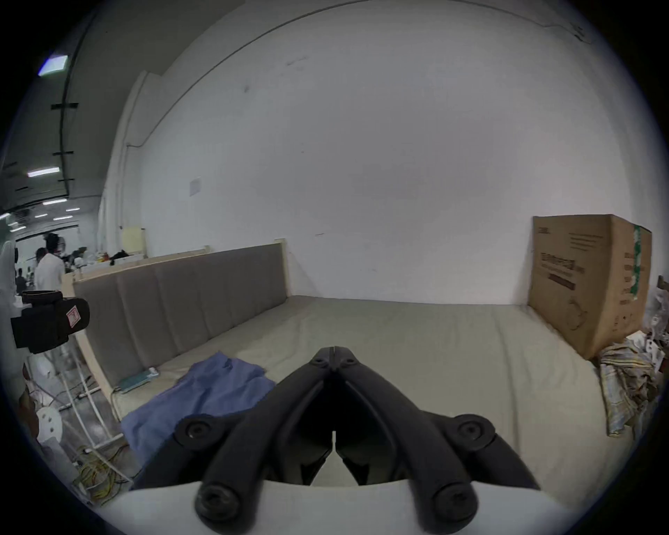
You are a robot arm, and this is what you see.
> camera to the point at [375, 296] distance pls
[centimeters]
Approximately 111.9 centimeters
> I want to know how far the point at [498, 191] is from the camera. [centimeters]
Approximately 74.8 centimeters
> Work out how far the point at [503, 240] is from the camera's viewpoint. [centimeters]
Approximately 78.6 centimeters
